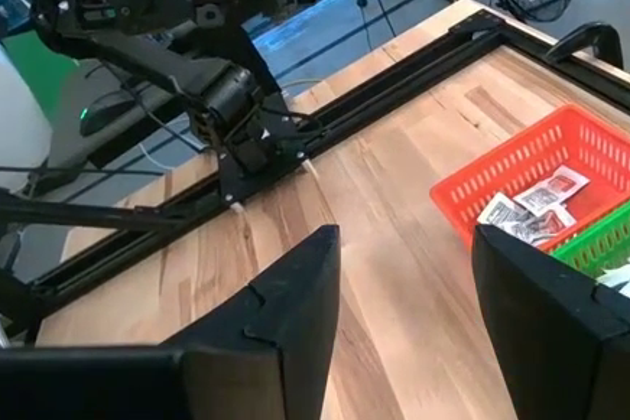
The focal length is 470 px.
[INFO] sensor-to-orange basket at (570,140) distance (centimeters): 42.8
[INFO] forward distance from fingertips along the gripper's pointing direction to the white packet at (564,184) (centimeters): 29.0
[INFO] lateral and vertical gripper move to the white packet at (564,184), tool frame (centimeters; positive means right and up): [16.4, -11.1]
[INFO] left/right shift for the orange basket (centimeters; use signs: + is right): 17.3
